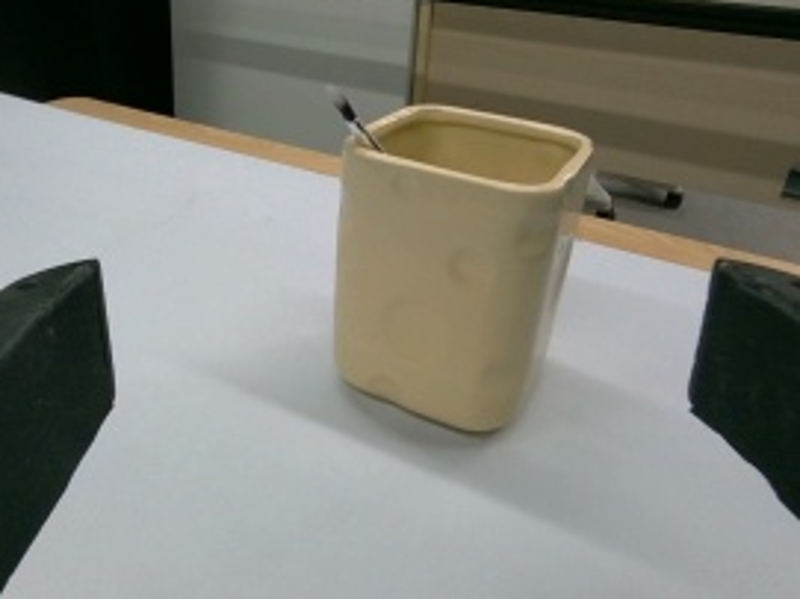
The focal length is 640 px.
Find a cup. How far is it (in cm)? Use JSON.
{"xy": [456, 269], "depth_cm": 21.9}
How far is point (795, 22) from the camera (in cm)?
88.0
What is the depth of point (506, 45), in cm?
141.4
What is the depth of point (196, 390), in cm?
27.1
